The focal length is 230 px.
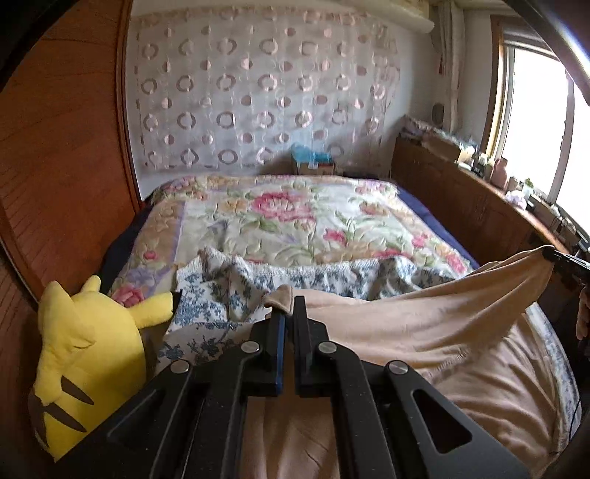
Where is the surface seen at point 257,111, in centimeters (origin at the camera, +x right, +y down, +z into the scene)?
(-24.1, -103.4, 149.1)

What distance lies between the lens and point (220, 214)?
2.900 feet

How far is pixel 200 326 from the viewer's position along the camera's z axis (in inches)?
8.73

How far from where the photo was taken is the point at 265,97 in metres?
1.43

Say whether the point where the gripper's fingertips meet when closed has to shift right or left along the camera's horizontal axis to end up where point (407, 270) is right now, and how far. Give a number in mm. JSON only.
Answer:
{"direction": "right", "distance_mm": 363}

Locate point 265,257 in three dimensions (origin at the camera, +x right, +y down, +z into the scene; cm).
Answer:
(-7.2, 2.7, 69.5)

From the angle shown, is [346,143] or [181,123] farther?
[346,143]

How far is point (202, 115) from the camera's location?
1417mm

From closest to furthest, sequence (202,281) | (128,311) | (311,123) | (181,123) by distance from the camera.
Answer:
(128,311) < (202,281) < (181,123) < (311,123)

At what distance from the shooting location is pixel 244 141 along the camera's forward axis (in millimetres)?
1617

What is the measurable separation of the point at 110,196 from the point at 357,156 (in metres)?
1.84

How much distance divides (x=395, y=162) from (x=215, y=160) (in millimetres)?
1607

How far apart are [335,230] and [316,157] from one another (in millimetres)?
1069

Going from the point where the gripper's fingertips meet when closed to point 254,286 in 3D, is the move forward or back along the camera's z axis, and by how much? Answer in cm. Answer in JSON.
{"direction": "forward", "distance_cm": 40.1}

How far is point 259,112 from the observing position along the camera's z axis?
150.1 centimetres

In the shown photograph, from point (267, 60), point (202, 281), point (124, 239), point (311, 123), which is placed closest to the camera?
point (202, 281)

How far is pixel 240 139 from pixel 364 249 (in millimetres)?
1354

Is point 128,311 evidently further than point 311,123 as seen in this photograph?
No

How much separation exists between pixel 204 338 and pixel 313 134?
71.55 inches

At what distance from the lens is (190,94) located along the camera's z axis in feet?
4.22

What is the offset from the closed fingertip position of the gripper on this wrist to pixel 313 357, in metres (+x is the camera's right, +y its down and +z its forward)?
(0.009, 0.004, -0.058)

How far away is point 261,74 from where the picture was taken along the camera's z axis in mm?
1307

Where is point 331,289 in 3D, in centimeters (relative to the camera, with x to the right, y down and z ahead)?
(10.9, 10.7, 57.2)

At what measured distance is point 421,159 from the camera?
155.0 centimetres

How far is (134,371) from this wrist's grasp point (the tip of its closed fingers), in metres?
0.37

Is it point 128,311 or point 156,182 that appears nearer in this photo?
point 128,311

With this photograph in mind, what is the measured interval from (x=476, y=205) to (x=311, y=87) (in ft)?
4.80
